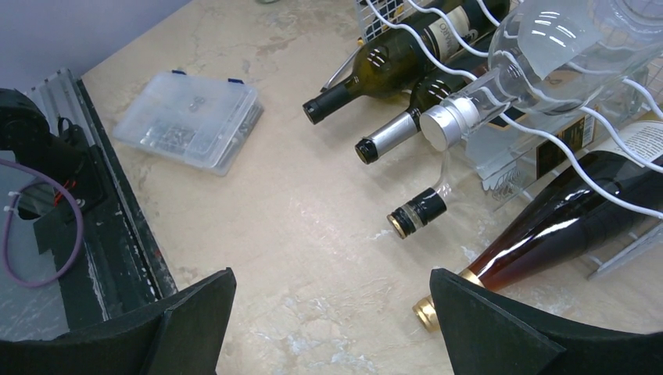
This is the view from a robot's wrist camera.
Tell me which of the spot at 350,355 and the spot at 586,229 sits nearer to the lens.
spot at 586,229
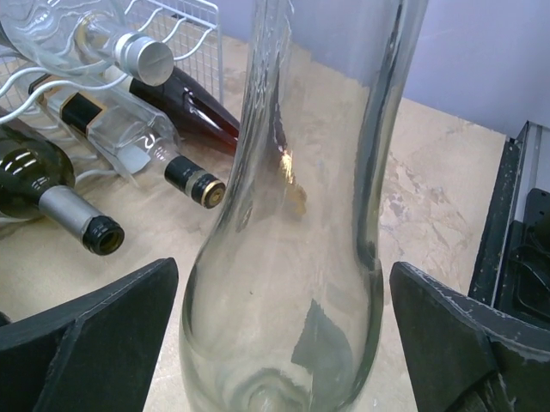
Tell me which of the spot at 433,340 and the spot at 17,287 sits nearer to the lens.
spot at 433,340
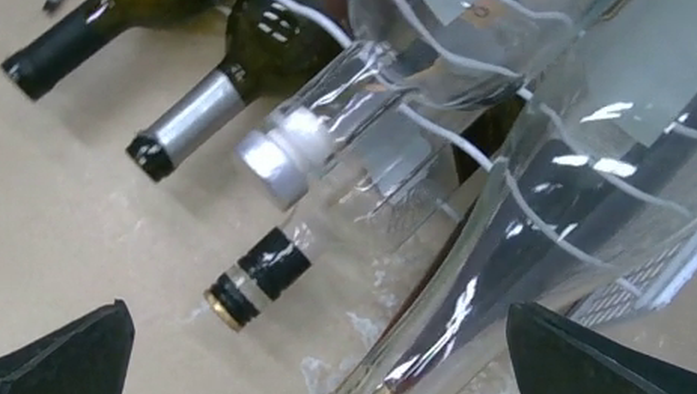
Tell me which of the spot at 572,42 and the spot at 353,324 sits nearer to the lens.
spot at 572,42
